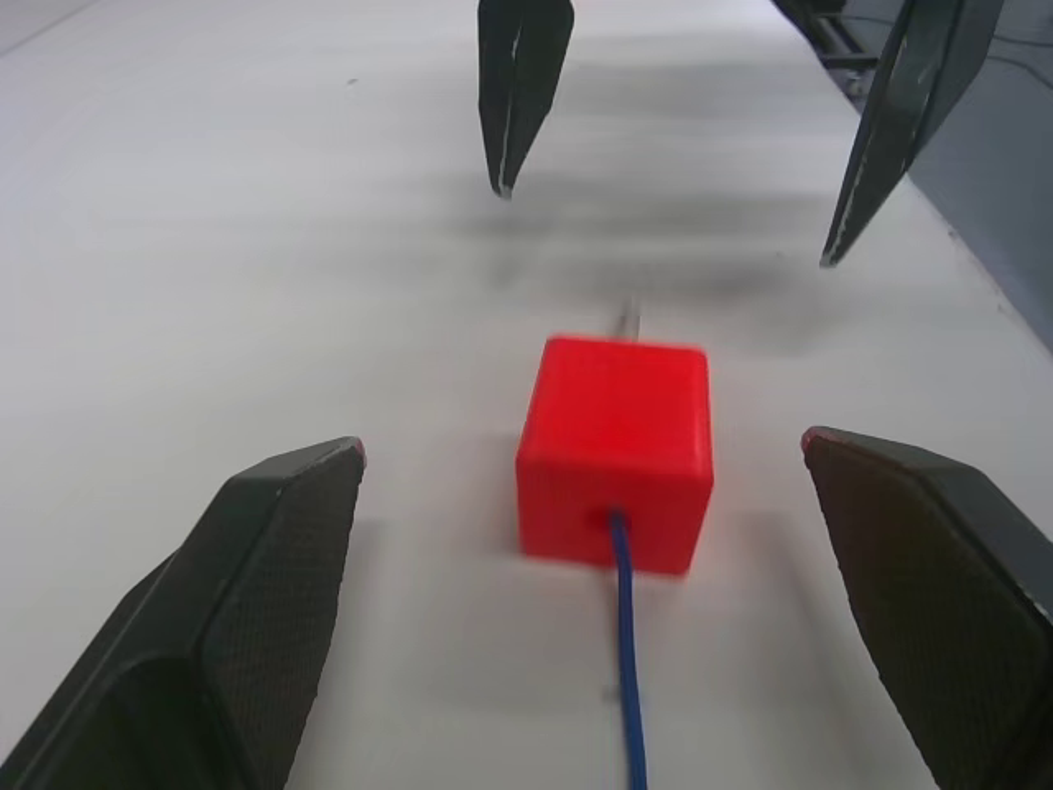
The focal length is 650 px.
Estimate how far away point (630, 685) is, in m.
0.098
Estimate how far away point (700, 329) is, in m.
0.154
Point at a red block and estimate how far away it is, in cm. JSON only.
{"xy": [616, 432], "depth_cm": 10.0}
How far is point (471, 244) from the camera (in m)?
0.182
